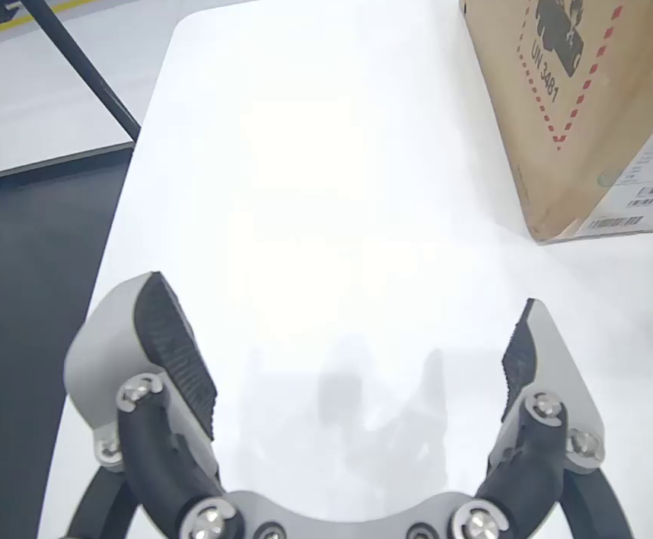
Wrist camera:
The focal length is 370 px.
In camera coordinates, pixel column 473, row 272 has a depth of 241 millimetres.
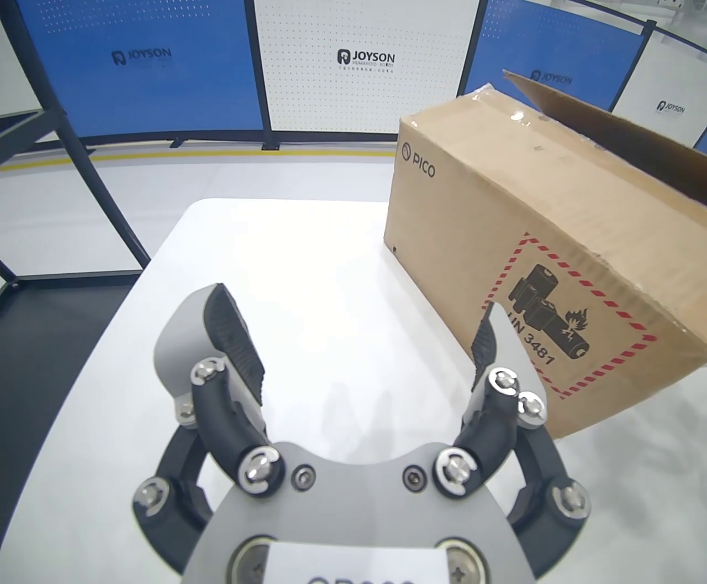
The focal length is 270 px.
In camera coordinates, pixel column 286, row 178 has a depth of 1821 millimetres.
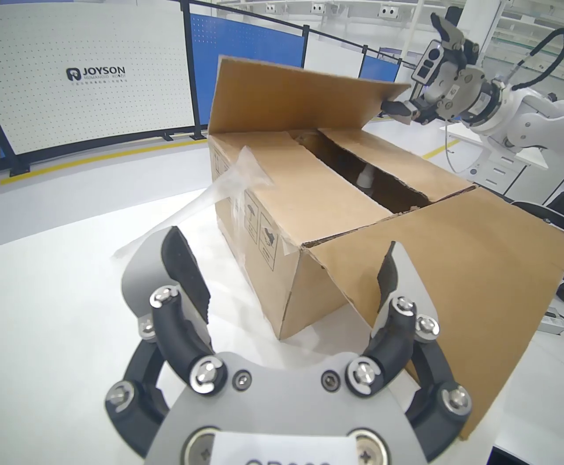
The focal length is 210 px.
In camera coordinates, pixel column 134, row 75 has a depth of 1644 millimetres.
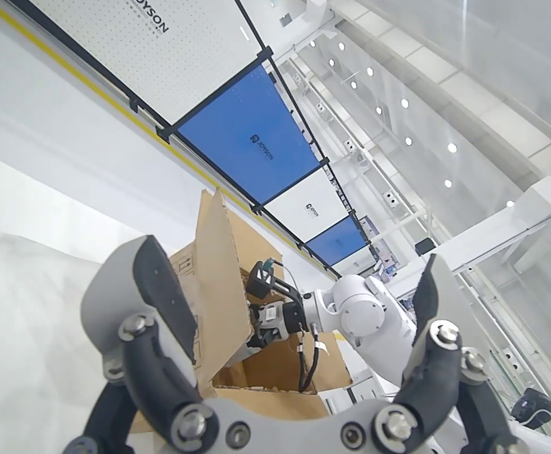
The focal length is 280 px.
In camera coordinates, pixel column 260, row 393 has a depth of 370 millimetres.
